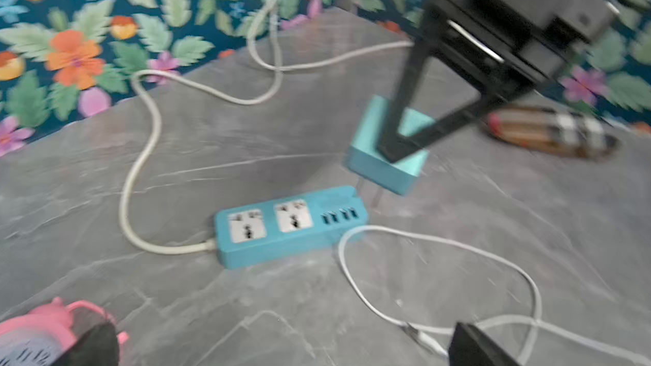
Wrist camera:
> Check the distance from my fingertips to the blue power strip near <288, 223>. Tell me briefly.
Approximately 264 millimetres.
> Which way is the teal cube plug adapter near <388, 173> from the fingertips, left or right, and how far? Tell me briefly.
Just about 56 millimetres right.
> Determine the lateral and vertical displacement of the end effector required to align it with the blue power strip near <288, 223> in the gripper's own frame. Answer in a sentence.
Go 1 millimetre left and 141 millimetres down.
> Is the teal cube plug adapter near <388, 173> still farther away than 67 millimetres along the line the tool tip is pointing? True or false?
True
